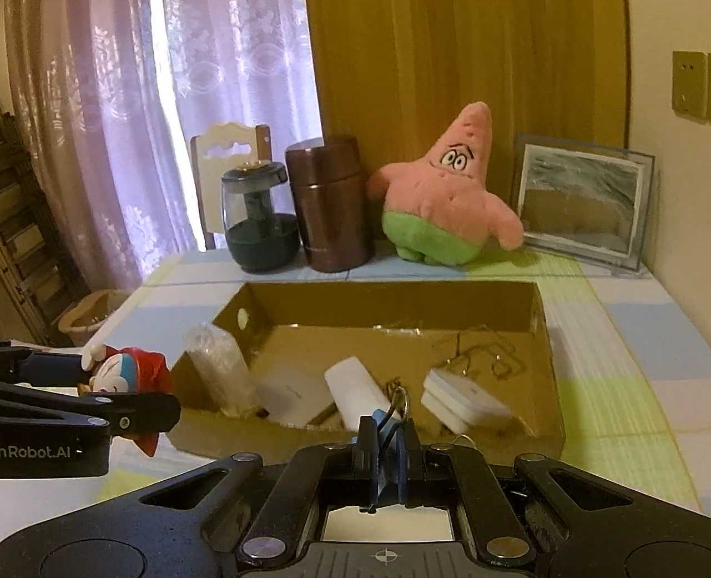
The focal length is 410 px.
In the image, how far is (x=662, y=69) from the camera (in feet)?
1.297

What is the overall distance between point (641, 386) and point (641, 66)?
0.482 m

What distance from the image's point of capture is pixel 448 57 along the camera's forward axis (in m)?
0.542

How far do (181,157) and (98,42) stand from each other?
2.319 ft

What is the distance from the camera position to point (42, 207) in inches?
68.47

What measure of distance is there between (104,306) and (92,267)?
0.795 feet

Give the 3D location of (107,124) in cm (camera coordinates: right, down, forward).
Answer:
(-107.7, -73.2, 147.4)

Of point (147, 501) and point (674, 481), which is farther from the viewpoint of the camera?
point (674, 481)

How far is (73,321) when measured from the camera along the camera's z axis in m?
1.700

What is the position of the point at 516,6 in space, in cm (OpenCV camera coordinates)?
(22.6, -42.9, 48.1)

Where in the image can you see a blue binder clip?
(387, 461)

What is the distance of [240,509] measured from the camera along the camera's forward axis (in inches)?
2.73

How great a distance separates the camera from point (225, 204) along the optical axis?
2.028ft

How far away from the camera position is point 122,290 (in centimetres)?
189.2

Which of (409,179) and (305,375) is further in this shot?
(409,179)

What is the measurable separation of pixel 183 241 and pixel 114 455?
1.487m

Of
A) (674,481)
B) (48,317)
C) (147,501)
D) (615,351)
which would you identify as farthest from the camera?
(48,317)

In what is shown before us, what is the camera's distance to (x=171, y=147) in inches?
58.99
